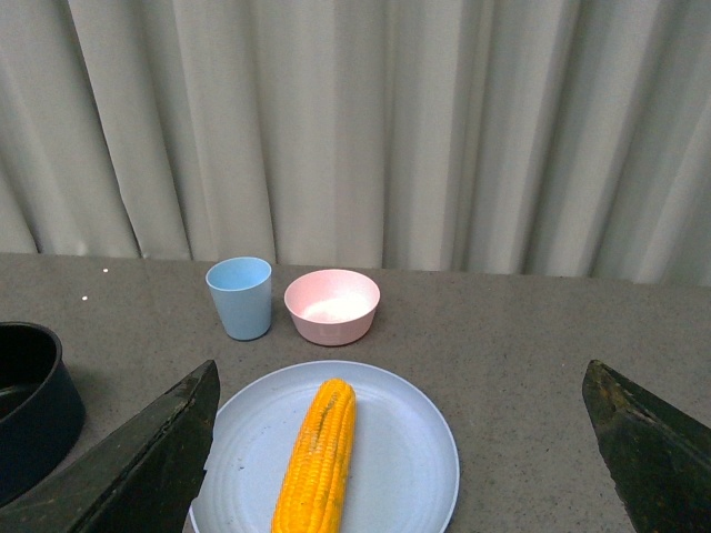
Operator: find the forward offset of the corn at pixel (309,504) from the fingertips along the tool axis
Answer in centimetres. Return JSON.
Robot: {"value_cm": 11.2}
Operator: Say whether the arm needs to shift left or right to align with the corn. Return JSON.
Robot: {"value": "left"}
